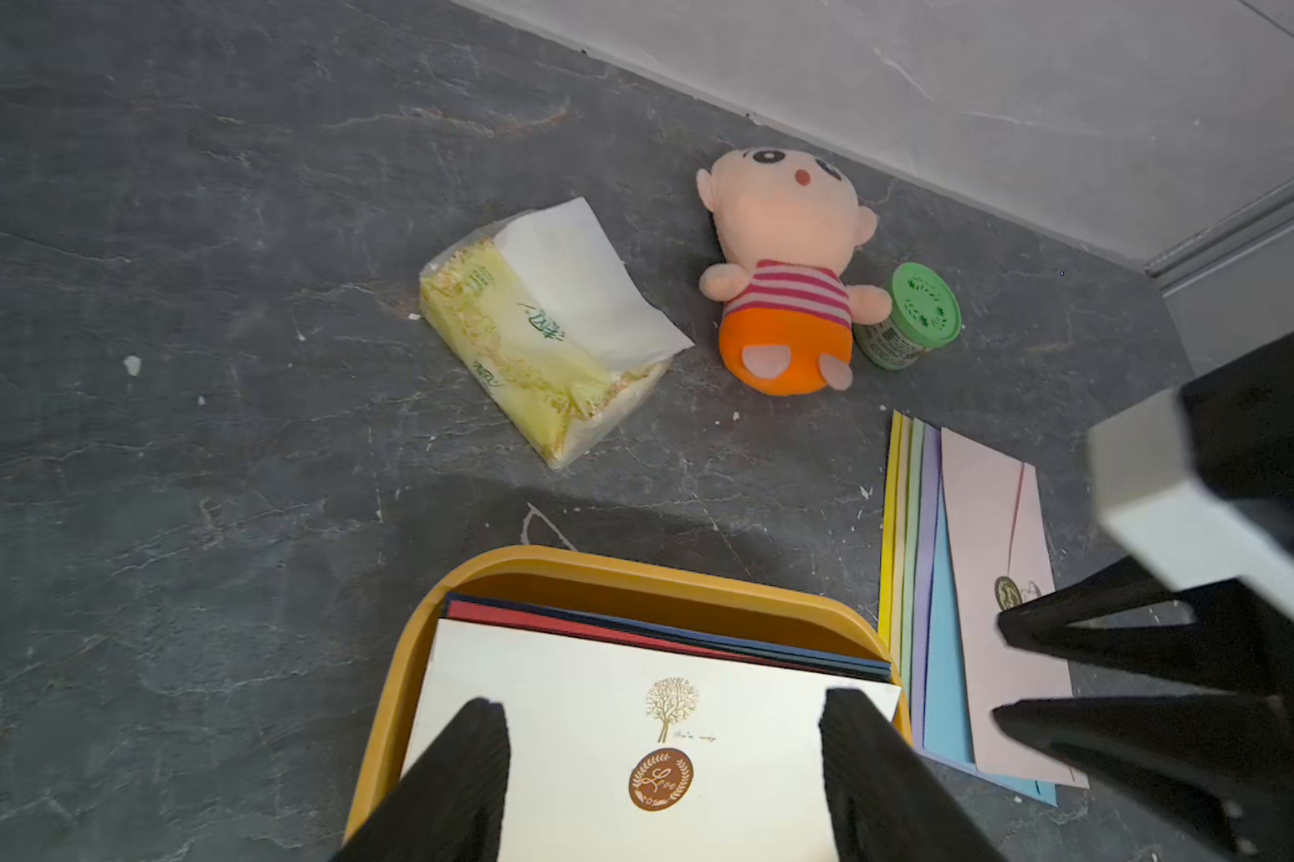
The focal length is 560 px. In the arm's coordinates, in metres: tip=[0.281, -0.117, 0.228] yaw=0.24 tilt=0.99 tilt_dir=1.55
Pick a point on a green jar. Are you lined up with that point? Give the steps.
Green jar: at (920, 325)
Spot straight below the gripper: (522, 727)
Error right in the picture ≈ 0.273 m
Error up in the picture ≈ 0.251 m
Picture right, in the arm's axes = (cos(yaw), sin(yaw)) = (cos(0.24), sin(0.24)) = (0.971, 0.238)
Picture up, in the arm's axes = (-sin(yaw), cos(yaw)) = (-0.238, 0.971)
Move = error right · picture right + error up · picture up = 0.273 · (0.971, 0.238) + 0.251 · (-0.238, 0.971) = (0.205, 0.309) m
Target = tip + move = (0.281, -0.117) + (0.205, 0.309) = (0.486, 0.192) m
Distance to move = √(0.205² + 0.309²) = 0.371 m
Lined up (within 0.02 m)? 0.371 ≥ 0.02, so no
